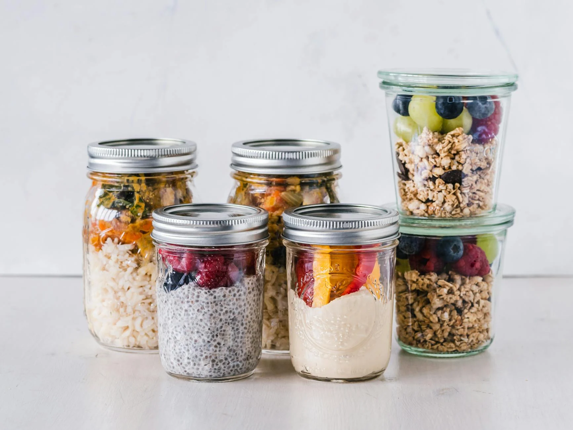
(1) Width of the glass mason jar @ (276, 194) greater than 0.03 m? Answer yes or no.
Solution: Yes.
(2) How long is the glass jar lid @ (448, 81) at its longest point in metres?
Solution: The true length of the glass jar lid @ (448, 81), not its pixel size, is 0.090 m.
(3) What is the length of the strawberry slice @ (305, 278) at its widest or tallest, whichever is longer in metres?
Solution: The longest visible dimension of the strawberry slice @ (305, 278) is 0.033 m.
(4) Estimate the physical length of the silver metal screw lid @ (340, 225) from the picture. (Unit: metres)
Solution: Lengthwise, the silver metal screw lid @ (340, 225) comes in at around 0.071 m.
